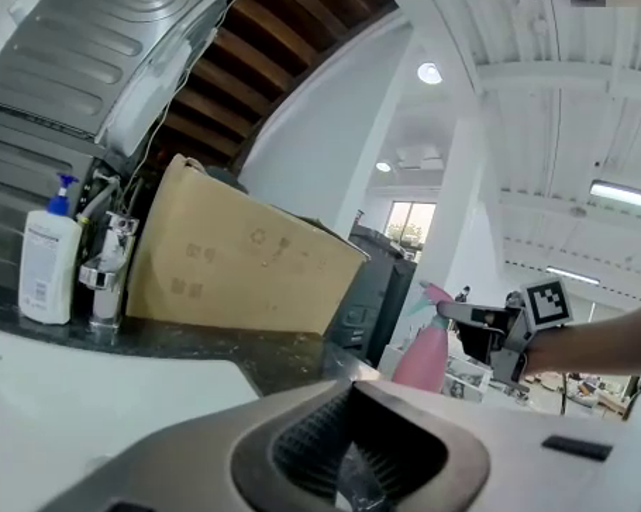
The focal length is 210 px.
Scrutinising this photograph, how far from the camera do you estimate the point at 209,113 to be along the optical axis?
4.967ft

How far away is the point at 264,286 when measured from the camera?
47.3 cm

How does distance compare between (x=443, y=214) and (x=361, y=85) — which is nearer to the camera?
(x=361, y=85)

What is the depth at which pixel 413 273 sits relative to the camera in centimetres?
160.7

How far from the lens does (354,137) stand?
3.076 feet

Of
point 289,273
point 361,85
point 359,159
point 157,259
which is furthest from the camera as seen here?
point 361,85

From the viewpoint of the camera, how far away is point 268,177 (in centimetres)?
153.2

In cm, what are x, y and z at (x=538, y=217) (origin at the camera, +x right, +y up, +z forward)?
(326.6, 70.7, 224.7)

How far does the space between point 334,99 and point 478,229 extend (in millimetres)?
4247

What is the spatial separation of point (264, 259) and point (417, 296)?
4.010 ft

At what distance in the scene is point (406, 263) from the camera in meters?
1.61

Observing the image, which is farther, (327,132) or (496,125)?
(496,125)

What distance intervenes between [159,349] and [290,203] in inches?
38.89

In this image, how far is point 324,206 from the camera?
93.9 cm

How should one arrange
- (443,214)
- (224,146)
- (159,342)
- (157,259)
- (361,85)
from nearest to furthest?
1. (159,342)
2. (157,259)
3. (361,85)
4. (443,214)
5. (224,146)

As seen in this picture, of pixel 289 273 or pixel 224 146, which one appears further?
pixel 224 146

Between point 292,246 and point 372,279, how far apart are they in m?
0.84

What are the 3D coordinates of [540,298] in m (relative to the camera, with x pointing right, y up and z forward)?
(0.281, -0.049, 0.184)

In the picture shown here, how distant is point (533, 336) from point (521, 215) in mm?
3739

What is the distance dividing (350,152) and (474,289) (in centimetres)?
429.8

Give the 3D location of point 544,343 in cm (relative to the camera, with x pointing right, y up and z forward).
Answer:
(29.0, -10.9, 17.1)

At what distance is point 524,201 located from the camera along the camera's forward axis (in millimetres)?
2138

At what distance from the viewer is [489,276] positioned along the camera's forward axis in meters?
3.55
